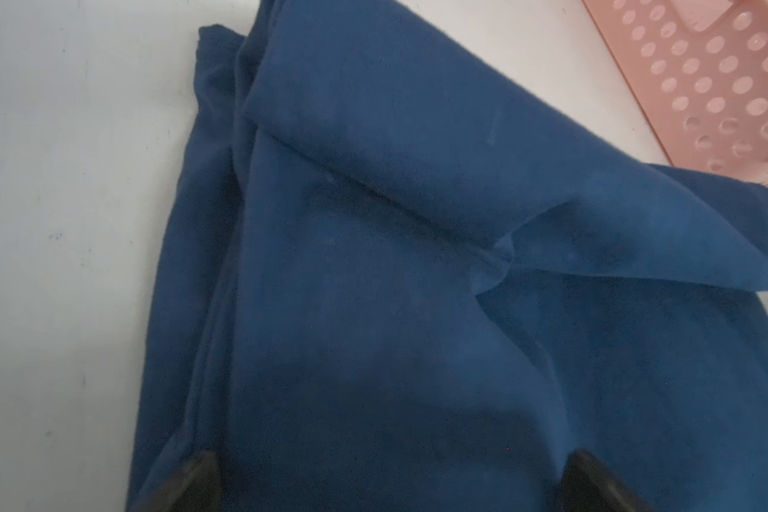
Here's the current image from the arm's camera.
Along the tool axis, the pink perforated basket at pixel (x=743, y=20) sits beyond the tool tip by 19.7 centimetres.
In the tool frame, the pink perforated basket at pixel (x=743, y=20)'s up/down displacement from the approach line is 8.9 centimetres up.
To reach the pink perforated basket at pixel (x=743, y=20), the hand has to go right.
